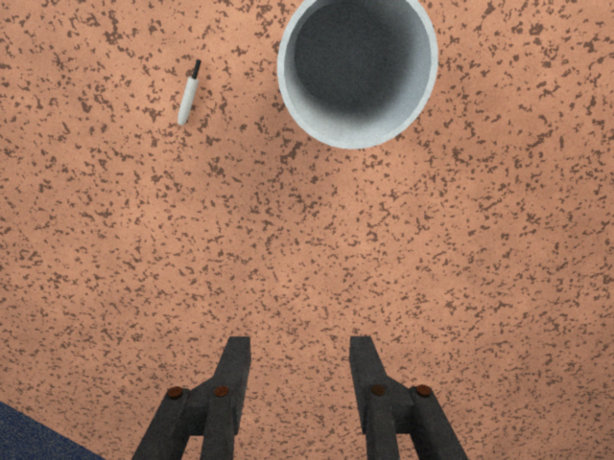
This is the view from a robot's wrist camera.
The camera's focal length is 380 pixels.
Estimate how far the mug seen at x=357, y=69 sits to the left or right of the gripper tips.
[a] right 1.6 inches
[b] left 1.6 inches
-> [a] right 1.6 inches
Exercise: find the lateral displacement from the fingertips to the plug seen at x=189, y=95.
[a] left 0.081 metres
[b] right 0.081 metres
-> [a] left 0.081 metres
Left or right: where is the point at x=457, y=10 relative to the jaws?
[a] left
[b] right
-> [b] right
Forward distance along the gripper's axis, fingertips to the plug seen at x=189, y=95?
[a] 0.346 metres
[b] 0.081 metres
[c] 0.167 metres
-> [c] 0.167 metres
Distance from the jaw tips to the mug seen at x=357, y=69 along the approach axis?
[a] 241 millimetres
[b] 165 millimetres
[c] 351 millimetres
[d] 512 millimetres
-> [b] 165 millimetres
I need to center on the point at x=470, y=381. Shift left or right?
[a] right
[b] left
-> [a] right
